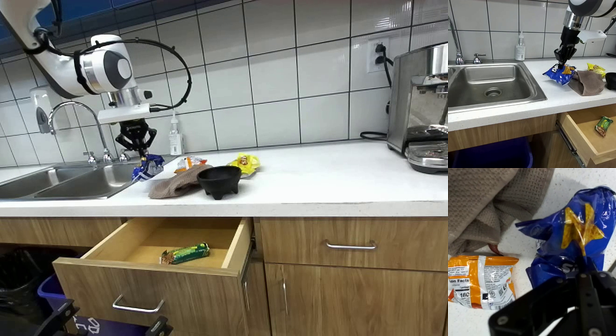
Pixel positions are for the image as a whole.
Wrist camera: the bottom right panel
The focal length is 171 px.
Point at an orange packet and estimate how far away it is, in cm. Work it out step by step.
Pixel: (480, 282)
Endpoints: (448, 280), (513, 284)
Apparent span = sqrt((513 - 448)^2 + (284 - 280)^2) = 65 px
Actual span ≈ 10.0 cm
Depth = focal length * actual span / apparent span = 171 * 10.0 / 65 = 26.3 cm
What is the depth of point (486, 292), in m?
0.267
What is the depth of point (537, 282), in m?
0.160
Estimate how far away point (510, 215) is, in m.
0.241
